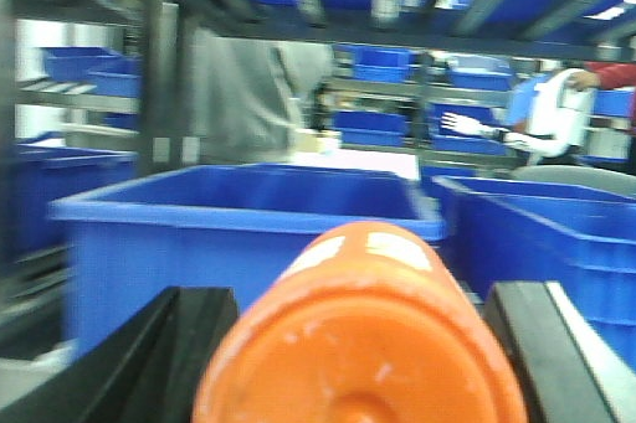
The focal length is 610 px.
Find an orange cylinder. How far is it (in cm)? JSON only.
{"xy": [363, 369], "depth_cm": 8.6}
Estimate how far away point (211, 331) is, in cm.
11.2
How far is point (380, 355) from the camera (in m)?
0.086
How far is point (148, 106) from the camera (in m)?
1.074
